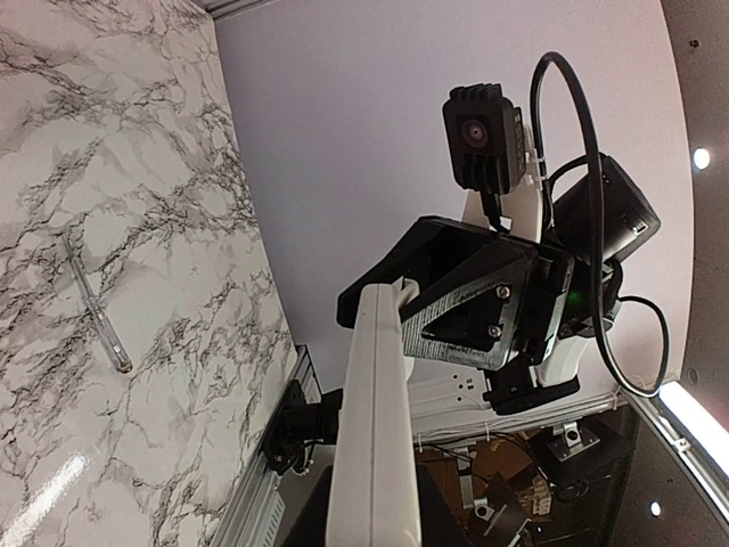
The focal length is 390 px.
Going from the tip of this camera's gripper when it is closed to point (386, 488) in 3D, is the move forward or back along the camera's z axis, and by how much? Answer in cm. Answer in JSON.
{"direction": "back", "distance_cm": 3.0}

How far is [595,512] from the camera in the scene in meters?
3.159

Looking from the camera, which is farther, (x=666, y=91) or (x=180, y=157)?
(x=666, y=91)

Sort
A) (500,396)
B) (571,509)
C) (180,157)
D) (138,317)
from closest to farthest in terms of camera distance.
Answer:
(138,317), (180,157), (500,396), (571,509)

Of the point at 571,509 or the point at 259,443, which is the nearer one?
the point at 259,443

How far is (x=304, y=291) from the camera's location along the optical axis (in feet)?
2.506

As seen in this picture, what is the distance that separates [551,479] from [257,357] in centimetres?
68.9

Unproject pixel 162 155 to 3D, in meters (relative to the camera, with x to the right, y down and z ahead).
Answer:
(-0.255, -0.153, 0.404)

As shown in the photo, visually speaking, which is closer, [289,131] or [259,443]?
[259,443]

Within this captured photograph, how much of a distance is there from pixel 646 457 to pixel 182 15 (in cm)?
396.8

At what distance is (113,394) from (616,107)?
91.2 cm

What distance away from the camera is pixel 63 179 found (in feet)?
0.814

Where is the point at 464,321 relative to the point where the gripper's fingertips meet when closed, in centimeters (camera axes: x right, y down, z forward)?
(4.6, -3.3, 9.8)

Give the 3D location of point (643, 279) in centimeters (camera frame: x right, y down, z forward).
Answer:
(60.0, -0.4, 70.7)

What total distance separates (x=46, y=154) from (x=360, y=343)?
315mm

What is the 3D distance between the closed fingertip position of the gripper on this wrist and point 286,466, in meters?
0.529

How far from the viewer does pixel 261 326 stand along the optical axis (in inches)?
24.30

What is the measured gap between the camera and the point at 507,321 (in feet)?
0.607

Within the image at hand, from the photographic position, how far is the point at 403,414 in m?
0.085

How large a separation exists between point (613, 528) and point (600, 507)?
39.5 cm

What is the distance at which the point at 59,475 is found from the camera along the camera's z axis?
191mm

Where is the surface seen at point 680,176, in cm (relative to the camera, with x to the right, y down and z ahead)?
(67.8, -23.1, 63.4)

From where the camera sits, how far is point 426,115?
65.4 centimetres

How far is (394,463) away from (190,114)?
22.16 inches

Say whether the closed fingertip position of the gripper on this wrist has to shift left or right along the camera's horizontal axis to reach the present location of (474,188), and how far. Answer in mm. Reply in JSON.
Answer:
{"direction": "right", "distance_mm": 52}

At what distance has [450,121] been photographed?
0.179 metres

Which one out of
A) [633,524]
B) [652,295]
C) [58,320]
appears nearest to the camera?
[58,320]
